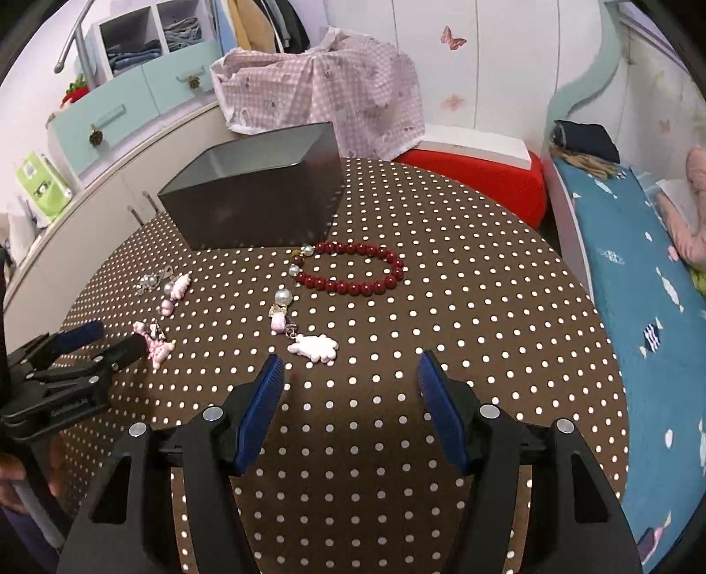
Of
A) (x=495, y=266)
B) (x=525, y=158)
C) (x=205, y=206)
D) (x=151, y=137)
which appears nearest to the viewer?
(x=495, y=266)

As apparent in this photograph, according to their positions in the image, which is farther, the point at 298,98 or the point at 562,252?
the point at 562,252

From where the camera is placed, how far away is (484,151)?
3.140 feet

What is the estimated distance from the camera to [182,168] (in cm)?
75.4

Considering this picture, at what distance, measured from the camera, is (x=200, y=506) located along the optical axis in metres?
0.039

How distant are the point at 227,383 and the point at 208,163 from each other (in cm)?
20.7

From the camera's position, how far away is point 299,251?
20.4cm

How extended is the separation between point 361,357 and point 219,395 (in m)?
0.087

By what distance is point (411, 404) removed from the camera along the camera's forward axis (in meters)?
0.124

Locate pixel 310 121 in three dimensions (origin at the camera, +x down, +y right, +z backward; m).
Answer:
(-0.500, -0.108, -0.674)

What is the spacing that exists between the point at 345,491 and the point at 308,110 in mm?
869

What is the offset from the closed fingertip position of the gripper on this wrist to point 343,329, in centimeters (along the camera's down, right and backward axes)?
(-1.6, -0.4, -2.8)

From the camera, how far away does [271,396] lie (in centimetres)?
9.8

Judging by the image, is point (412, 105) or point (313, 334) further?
point (412, 105)

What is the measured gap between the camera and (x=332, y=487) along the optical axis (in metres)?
0.104

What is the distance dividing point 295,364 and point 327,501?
7.7cm

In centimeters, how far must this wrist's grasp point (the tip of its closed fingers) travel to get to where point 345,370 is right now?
1.3

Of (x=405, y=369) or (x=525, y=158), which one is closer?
(x=405, y=369)

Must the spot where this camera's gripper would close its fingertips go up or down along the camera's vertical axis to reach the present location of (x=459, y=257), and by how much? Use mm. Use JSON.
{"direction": "up", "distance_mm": 62}

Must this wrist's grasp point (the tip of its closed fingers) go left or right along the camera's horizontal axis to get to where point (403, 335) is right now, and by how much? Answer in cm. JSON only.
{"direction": "right", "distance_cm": 2.9}

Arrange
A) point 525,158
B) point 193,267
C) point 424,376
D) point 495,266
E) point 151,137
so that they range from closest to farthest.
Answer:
1. point 424,376
2. point 495,266
3. point 193,267
4. point 151,137
5. point 525,158

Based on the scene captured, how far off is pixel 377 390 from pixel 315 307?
2.62 inches

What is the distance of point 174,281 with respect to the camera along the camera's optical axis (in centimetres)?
20.7

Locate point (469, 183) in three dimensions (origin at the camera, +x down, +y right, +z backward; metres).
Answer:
(-0.497, 0.544, -1.066)

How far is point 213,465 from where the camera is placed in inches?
2.05

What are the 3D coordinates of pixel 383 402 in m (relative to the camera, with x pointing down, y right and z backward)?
(0.054, 0.017, -0.127)

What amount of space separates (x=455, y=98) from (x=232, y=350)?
4.892 ft
